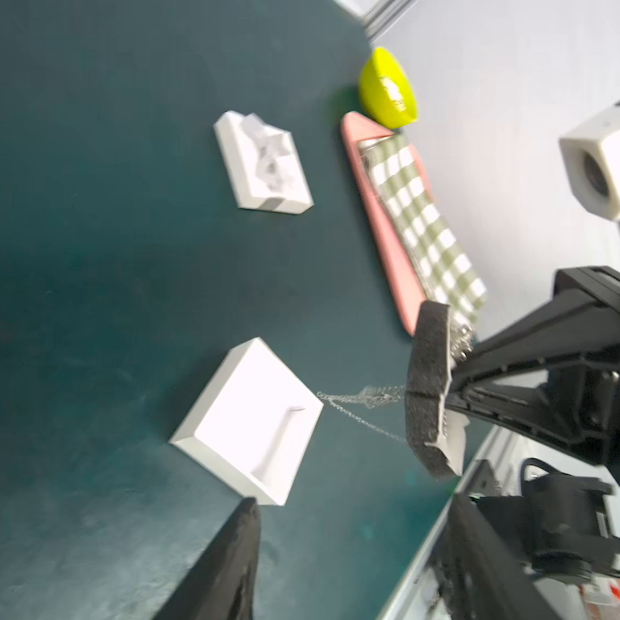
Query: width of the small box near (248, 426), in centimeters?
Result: ~7.7 cm.
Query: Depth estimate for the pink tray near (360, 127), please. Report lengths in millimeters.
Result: ~508 mm.
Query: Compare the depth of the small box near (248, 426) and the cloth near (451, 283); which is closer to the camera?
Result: The small box.
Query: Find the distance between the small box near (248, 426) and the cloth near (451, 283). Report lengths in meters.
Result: ~0.430 m.
